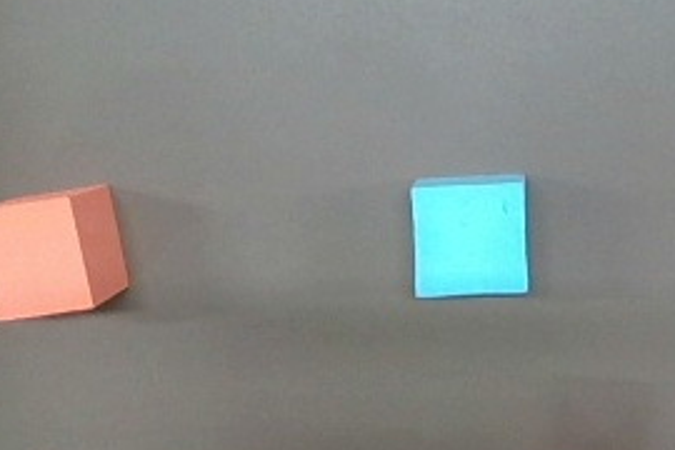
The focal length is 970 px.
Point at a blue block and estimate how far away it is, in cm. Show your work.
Pixel: (468, 221)
Edge pixels: (468, 179), (472, 294)
Span in the image = sqrt((472 - 468)^2 + (294 - 179)^2) = 115 px
Actual span: about 6.1 cm
Distance from the camera = focal length * actual span / span in the image = 970 * 6.1 / 115 = 51.5 cm
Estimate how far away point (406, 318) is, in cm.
58.7
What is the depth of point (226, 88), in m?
0.556
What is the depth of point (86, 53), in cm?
55.4
